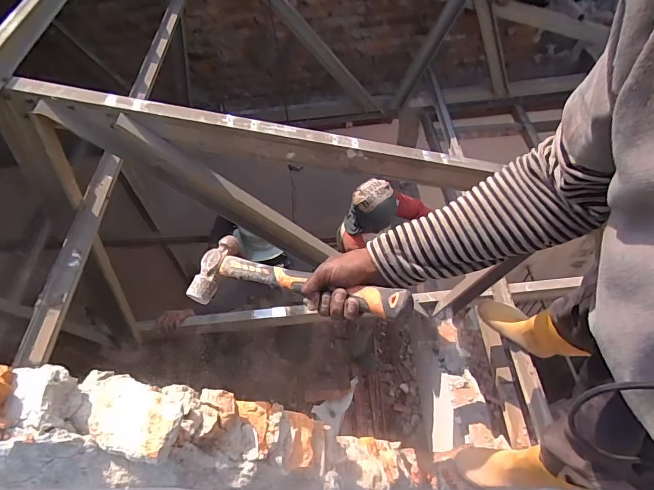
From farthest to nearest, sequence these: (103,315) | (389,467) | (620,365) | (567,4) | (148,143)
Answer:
(567,4), (103,315), (389,467), (148,143), (620,365)

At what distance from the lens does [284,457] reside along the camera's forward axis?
2.178 ft

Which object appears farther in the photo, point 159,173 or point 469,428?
point 469,428

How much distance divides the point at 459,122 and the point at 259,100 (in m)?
1.176

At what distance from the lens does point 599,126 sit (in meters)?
0.306

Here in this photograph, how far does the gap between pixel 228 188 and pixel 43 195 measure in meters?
0.404

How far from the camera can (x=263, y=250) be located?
5.206 ft

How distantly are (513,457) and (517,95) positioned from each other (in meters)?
1.854

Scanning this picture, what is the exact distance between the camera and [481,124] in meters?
2.357

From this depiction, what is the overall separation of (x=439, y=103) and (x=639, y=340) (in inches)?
85.30

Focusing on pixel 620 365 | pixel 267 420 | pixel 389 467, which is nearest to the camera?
pixel 620 365

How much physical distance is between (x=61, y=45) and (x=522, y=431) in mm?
2405

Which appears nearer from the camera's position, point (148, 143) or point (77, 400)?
point (77, 400)

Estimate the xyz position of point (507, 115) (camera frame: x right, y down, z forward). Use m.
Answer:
(1.098, -0.788, 2.407)

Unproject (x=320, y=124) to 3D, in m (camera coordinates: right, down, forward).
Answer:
(-0.039, -0.725, 2.388)

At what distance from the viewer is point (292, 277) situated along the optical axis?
0.545m

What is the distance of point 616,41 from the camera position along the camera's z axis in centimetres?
26.2

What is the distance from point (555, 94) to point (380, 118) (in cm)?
96.7

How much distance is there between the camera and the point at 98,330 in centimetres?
148.0

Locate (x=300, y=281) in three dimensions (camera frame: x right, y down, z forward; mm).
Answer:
(-36, 50, 538)

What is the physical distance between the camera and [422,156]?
0.910 meters

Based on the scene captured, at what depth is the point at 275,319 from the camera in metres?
1.471

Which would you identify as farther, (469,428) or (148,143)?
(469,428)
